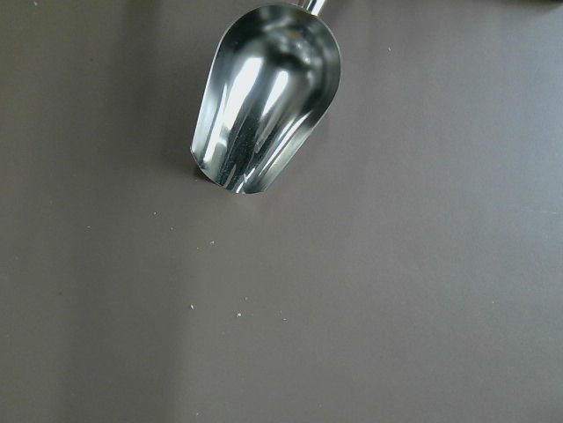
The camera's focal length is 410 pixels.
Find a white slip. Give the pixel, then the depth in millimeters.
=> The camera can't see the white slip from here.
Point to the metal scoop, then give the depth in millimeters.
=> (265, 97), 326 mm
